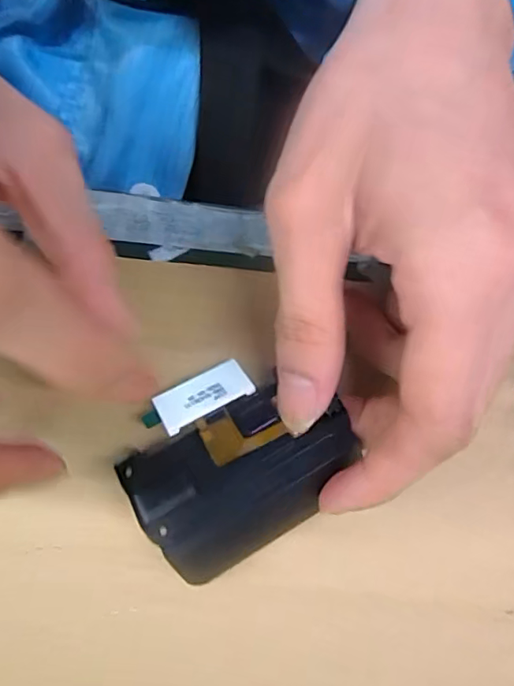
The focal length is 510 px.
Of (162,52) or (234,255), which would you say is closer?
(234,255)

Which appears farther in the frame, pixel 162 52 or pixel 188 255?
pixel 162 52

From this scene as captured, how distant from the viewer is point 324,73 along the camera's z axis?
0.146 m

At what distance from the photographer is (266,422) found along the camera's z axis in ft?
0.532

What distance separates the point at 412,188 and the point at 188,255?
3.89 inches

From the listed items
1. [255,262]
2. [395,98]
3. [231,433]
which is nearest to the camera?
[395,98]

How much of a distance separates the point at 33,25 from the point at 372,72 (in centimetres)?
21.7

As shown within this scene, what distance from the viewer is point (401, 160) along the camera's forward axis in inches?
4.85

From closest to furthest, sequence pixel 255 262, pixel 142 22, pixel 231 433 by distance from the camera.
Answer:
1. pixel 231 433
2. pixel 255 262
3. pixel 142 22

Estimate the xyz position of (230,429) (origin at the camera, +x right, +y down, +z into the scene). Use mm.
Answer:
(-8, 27, 161)

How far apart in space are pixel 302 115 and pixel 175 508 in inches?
4.76

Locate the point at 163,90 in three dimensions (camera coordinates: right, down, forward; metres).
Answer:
(-0.051, -0.138, 0.280)

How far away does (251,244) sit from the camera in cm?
19.9

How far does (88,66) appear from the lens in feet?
0.952

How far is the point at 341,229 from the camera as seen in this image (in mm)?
138

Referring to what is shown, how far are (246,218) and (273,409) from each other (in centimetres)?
8.0

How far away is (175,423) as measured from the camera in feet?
0.540

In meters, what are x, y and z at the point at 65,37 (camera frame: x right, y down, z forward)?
(-0.107, -0.170, 0.285)

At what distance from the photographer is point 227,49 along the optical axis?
0.855 ft

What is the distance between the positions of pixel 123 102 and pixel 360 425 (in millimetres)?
226

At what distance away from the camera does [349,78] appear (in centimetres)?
13.6

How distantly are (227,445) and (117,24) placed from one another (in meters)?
0.244

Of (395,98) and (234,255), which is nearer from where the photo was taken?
(395,98)
